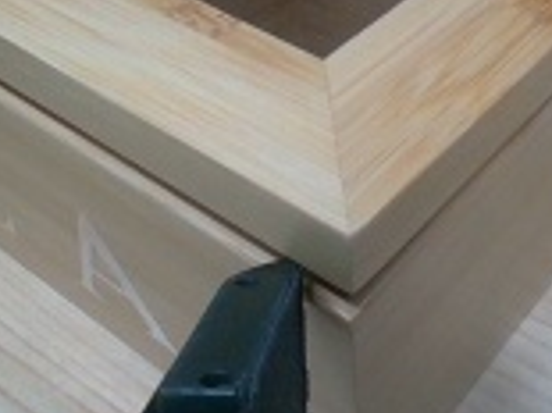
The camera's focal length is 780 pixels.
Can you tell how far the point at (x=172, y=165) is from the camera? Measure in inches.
4.0 inches

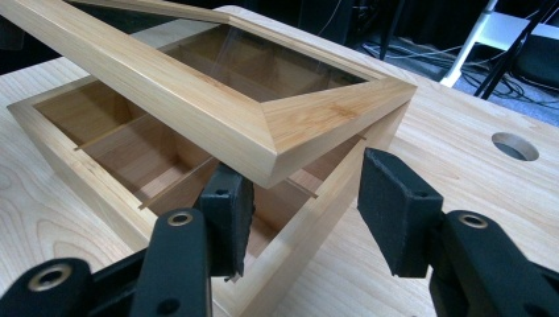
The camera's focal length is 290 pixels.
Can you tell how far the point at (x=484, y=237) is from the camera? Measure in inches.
2.4 inches

